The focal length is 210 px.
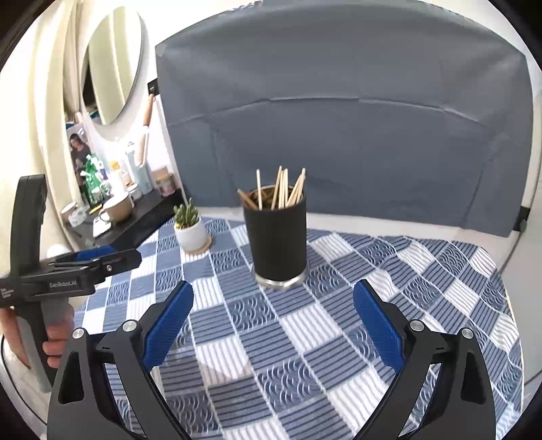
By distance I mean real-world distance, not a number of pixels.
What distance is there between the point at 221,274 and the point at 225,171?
0.32m

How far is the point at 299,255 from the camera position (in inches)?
14.30

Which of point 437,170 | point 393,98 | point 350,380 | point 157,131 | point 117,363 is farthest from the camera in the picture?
point 157,131

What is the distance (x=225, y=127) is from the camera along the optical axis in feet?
1.71

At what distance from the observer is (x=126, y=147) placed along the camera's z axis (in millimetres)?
655

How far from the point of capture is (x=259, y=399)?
8.16 inches

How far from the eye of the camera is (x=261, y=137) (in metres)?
0.51

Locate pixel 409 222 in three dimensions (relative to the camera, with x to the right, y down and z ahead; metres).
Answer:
(0.386, -0.007, 0.486)

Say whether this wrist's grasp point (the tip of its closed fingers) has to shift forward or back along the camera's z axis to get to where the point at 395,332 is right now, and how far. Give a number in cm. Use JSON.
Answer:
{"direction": "back", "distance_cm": 6.4}

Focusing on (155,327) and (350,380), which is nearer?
(155,327)

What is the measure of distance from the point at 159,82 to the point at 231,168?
40.6 cm

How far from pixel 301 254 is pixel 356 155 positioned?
0.902ft

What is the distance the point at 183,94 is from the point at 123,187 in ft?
1.25

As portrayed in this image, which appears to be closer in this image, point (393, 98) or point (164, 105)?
point (393, 98)

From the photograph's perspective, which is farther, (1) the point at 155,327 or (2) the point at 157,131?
(2) the point at 157,131

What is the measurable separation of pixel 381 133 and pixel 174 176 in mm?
673

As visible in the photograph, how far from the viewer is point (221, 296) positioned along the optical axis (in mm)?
378

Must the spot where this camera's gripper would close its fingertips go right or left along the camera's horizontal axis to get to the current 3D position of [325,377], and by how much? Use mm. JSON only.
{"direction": "right", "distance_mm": 75}

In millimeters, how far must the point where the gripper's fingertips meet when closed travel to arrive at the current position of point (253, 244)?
231

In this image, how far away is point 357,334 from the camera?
0.899ft

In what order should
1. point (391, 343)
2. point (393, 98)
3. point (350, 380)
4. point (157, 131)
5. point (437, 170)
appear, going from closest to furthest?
point (391, 343) → point (350, 380) → point (393, 98) → point (437, 170) → point (157, 131)

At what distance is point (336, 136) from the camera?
1.444 ft

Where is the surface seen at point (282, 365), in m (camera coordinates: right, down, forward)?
(0.018, 0.202, 0.252)

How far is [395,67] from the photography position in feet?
0.96

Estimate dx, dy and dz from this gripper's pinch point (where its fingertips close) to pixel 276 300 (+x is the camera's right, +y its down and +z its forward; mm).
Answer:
(10, 99, 229)

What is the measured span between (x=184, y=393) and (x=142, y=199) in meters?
0.70

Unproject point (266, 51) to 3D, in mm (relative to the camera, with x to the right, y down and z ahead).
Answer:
(-10, -417, 370)
